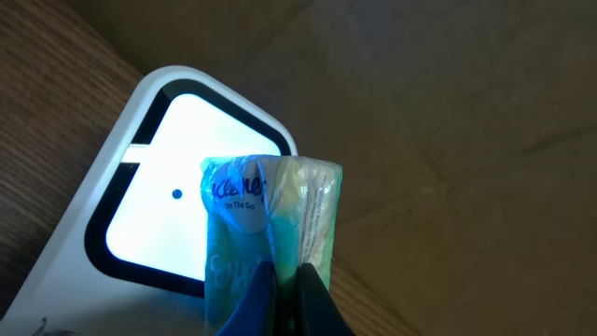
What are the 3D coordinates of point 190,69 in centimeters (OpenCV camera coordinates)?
(-4.5, -4.2, 13.0)

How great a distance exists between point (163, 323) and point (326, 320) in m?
0.080

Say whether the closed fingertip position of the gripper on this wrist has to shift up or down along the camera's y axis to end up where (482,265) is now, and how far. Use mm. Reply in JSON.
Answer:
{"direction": "down", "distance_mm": 43}

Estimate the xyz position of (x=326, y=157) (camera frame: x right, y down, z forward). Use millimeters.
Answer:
(22, -7, 225)

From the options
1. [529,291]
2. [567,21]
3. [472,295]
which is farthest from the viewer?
[472,295]

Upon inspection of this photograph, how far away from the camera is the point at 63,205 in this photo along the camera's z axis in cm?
15.8

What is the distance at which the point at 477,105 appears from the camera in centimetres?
16.6

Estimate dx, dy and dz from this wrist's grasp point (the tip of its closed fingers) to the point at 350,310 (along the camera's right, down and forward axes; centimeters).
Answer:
(4.8, 9.2, 17.1)

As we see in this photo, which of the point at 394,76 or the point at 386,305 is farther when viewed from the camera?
the point at 386,305

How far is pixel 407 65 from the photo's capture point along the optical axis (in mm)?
167

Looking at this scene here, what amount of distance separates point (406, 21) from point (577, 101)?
9.3 centimetres

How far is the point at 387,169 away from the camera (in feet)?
0.698

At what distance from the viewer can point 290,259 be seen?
84mm

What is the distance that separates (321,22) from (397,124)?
0.251 feet

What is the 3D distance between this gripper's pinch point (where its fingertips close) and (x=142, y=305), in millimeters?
58

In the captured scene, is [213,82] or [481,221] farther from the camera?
[481,221]

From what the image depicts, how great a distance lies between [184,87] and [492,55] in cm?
14.9

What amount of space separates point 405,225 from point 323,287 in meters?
0.183

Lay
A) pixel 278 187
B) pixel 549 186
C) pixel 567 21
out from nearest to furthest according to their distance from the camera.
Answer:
pixel 278 187
pixel 567 21
pixel 549 186

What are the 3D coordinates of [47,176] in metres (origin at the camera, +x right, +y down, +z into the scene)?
(-0.131, 0.006, 0.158)

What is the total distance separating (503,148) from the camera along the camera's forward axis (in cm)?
17.6

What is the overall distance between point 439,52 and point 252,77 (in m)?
0.115

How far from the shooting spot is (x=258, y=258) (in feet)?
0.310

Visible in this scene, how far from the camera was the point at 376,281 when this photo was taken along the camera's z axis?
0.294m

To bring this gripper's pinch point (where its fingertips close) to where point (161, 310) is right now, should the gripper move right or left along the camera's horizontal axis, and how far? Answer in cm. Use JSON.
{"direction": "left", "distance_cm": 4.9}

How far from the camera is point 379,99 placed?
18.5 centimetres

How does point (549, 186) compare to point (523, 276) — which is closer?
point (549, 186)
